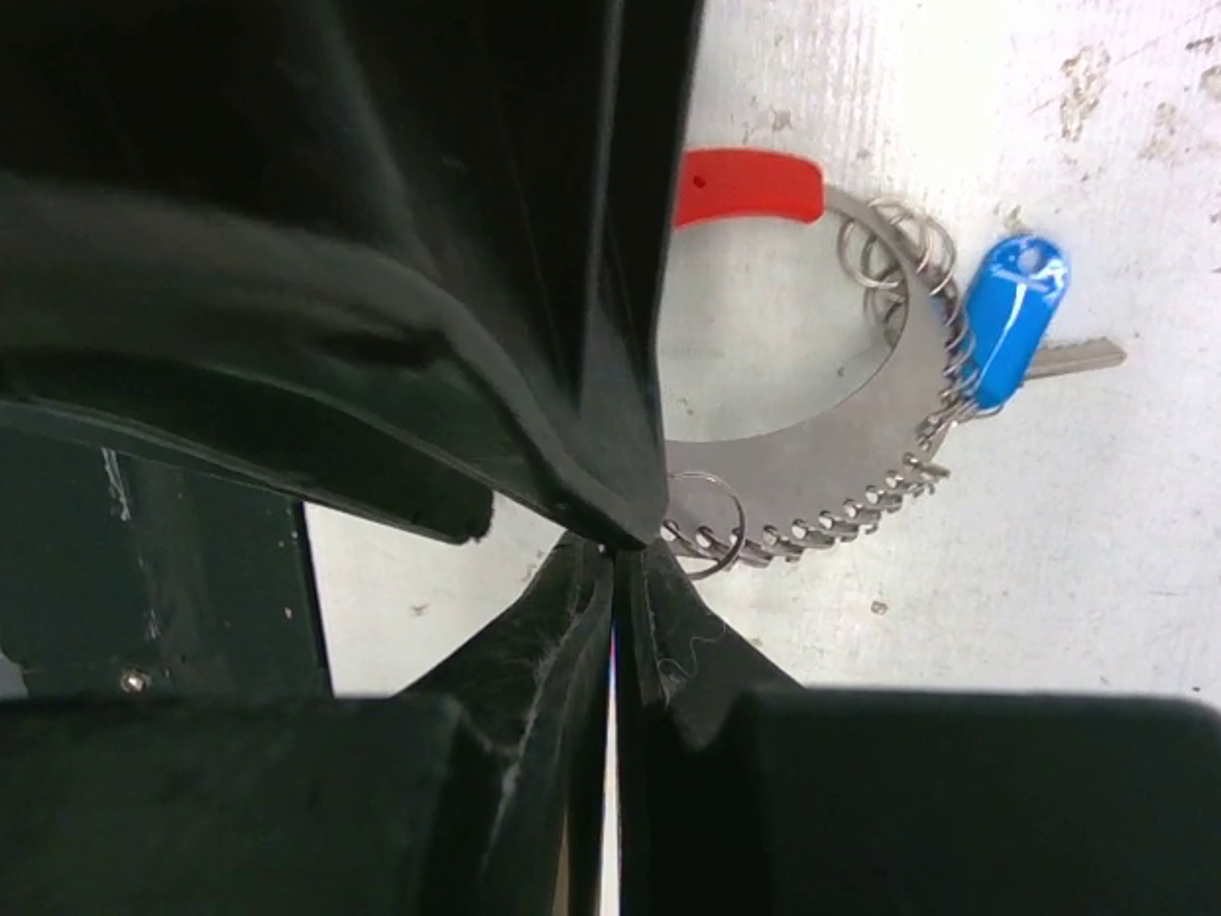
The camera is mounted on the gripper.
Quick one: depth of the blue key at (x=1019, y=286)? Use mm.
about 224 millimeters
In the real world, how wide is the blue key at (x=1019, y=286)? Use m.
about 0.022 meters
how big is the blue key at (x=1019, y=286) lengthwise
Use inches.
about 1.6 inches
